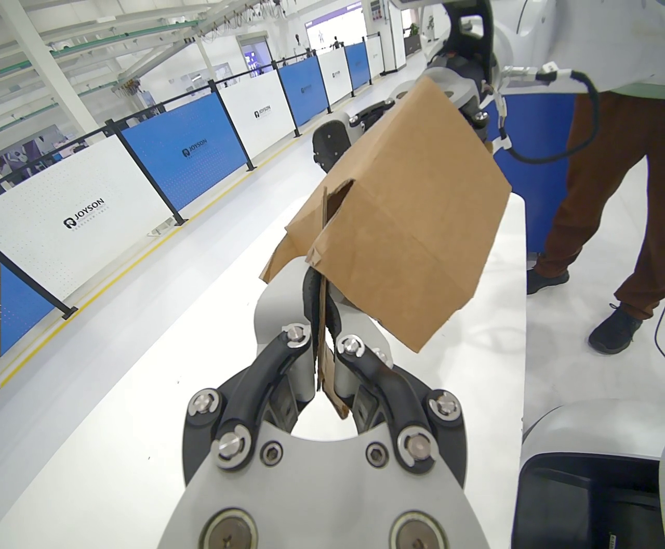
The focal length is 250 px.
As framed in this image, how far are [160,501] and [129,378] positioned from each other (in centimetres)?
24.3

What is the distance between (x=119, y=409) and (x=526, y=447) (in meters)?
0.82

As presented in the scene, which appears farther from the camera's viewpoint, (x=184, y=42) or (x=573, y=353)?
(x=184, y=42)

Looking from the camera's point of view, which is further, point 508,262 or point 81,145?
point 81,145

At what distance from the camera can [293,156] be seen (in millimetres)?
3463

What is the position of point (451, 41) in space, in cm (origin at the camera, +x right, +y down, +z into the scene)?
(11.1, -20.6, 19.9)

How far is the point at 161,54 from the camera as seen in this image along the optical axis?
4.10 metres

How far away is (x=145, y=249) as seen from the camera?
255.3cm

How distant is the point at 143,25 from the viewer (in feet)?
12.20

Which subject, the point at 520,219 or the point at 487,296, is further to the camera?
the point at 520,219

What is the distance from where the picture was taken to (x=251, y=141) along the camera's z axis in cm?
353.1

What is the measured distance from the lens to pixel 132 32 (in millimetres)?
3522

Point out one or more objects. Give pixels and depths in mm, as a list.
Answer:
- cardboard (405, 228): 112 mm

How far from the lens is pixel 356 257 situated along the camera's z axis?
0.351 ft

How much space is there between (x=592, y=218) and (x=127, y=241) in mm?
3236

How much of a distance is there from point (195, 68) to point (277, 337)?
20.941 feet

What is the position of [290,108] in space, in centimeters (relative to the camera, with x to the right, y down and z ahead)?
(-52.3, -277.1, 392.6)

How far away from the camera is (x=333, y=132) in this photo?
0.23 meters
